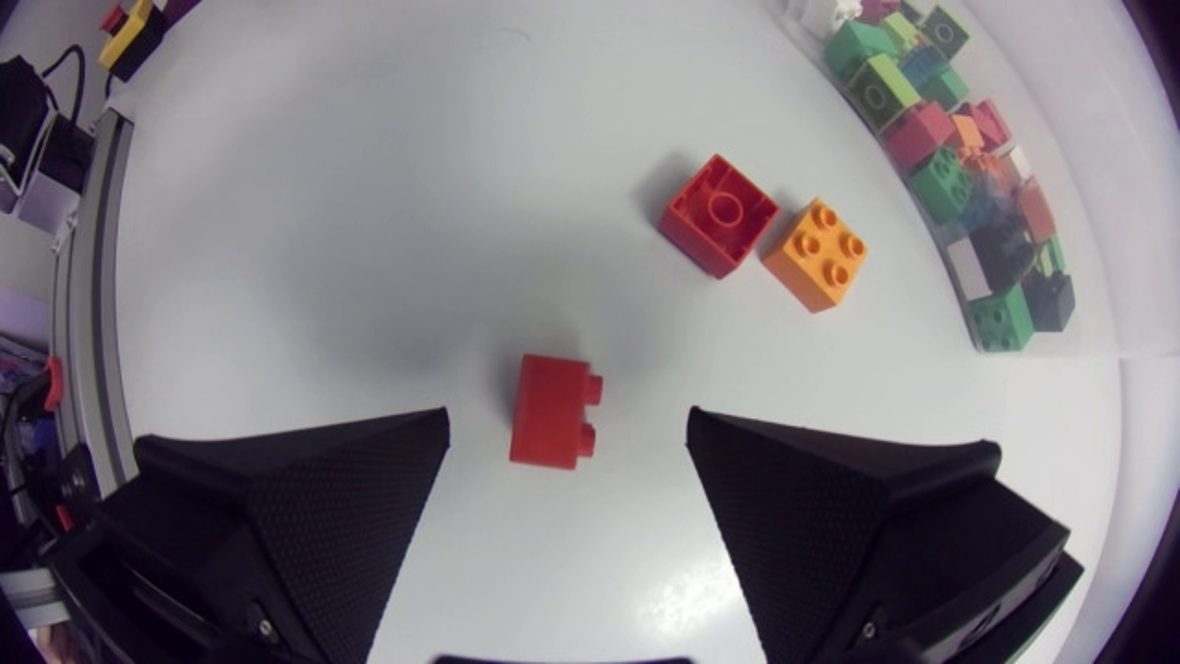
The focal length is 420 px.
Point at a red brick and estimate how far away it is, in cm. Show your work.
Location: (552, 410)
Opposite edges: (548, 467), (563, 357)
Size in pixels = sqrt((563 - 548)^2 + (467 - 357)^2) = 111 px
True size: about 3.2 cm
Depth = focal length * true size / size in pixels = 420 * 3.2 / 111 = 12.1 cm
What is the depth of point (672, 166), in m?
0.162
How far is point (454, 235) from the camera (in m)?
0.156
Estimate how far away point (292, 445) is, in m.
0.052
